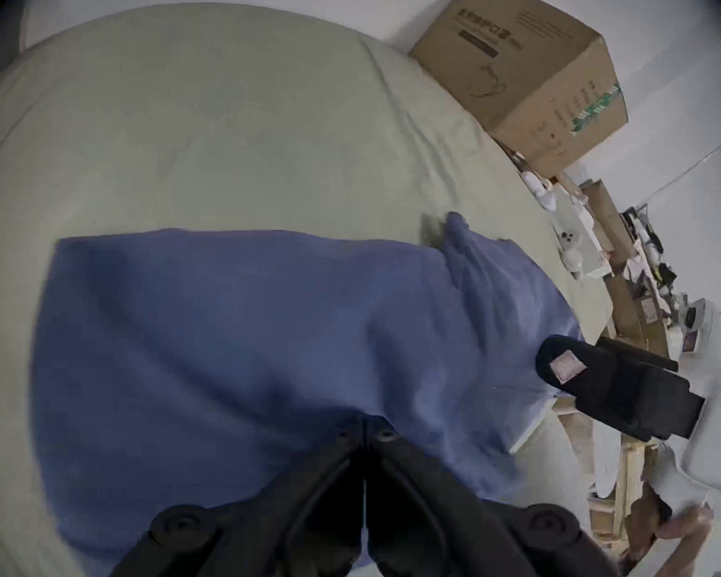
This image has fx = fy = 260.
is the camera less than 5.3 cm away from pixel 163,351 Nope.
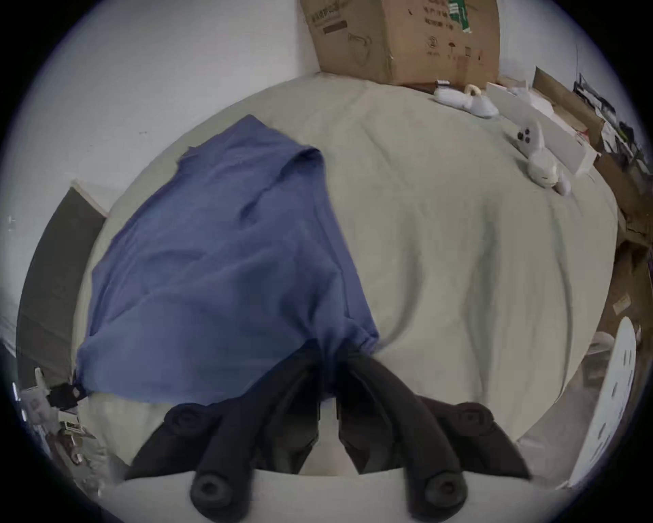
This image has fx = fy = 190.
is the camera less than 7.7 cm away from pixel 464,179 Nope.
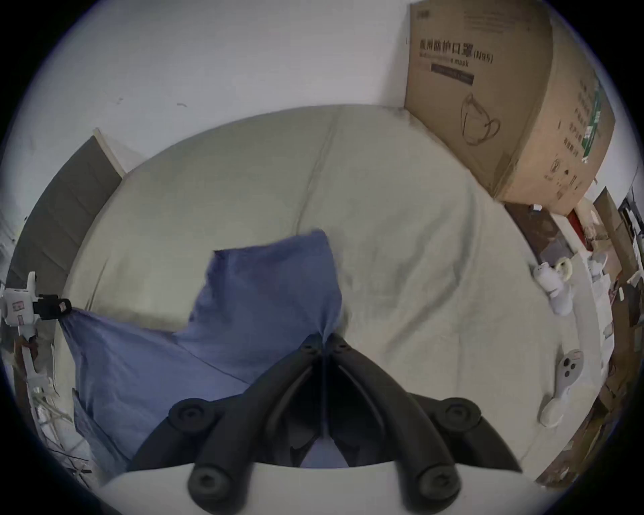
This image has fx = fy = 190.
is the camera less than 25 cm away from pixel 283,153 Nope.
